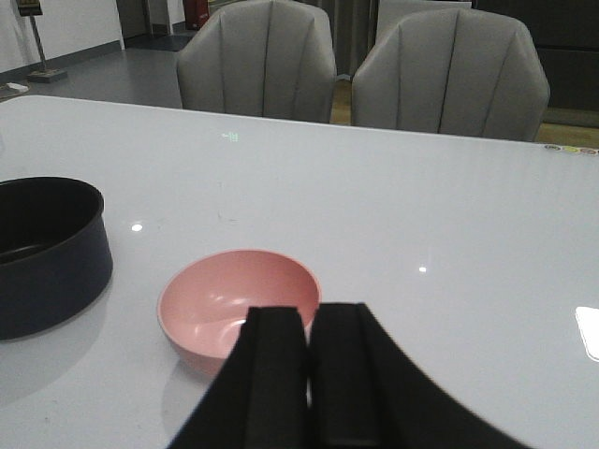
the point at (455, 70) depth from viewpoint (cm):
123.0
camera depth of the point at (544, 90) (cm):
107.9
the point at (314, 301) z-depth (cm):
39.4
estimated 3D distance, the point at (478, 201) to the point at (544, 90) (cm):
60.4
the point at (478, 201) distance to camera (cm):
64.4
